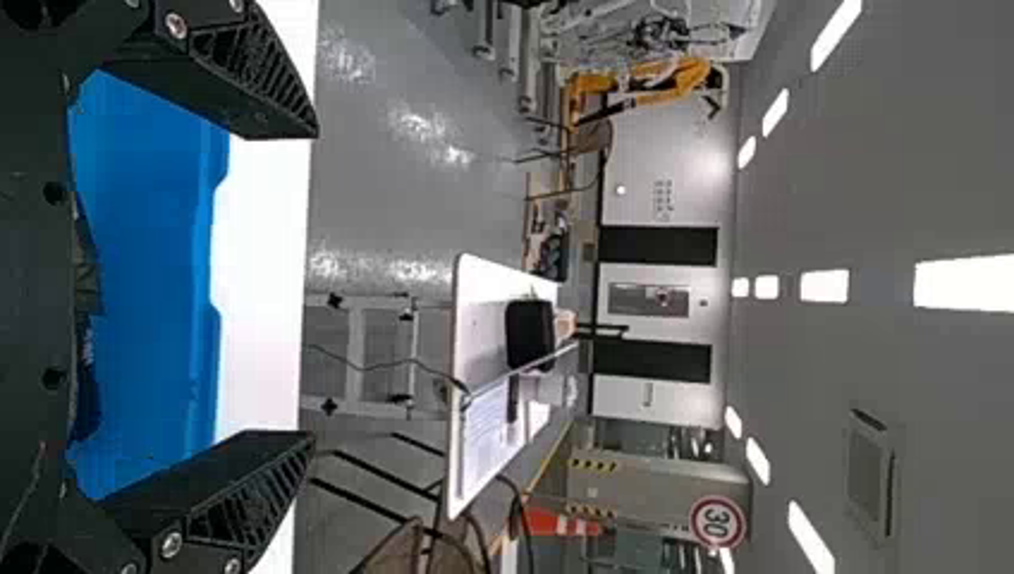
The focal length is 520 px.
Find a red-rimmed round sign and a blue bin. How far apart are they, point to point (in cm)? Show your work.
Red-rimmed round sign: pixel (716, 513), depth ≈ 439.3 cm
Blue bin: pixel (149, 151), depth ≈ 31.4 cm
Gap across the image ≈ 285.2 cm
Depth gap = 439.3 - 31.4 = 407.9 cm
Total distance = √(gap across the image² + depth gap²) = √(285.2² + 407.9²) = 497.7 cm
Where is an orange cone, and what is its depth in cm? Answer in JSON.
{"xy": [546, 522], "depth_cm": 452.6}
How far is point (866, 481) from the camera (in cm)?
360.4
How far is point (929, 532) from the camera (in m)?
2.898
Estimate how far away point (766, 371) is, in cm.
676.0
